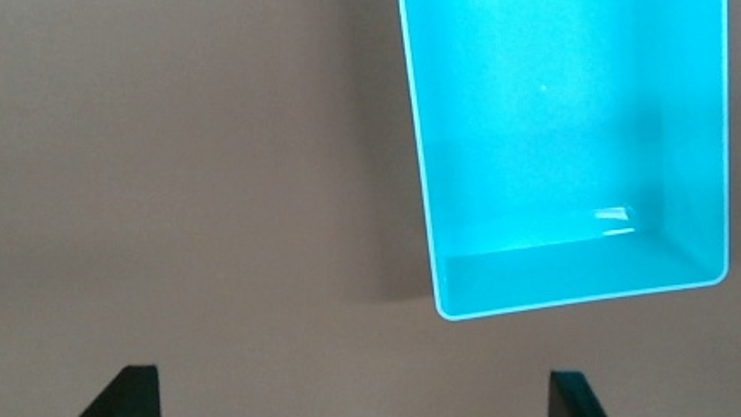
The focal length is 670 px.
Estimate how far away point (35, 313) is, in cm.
62.9
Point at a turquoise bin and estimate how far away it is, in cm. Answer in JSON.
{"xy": [565, 11], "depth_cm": 58.4}
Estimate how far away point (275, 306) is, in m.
0.638
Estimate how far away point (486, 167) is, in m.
0.613
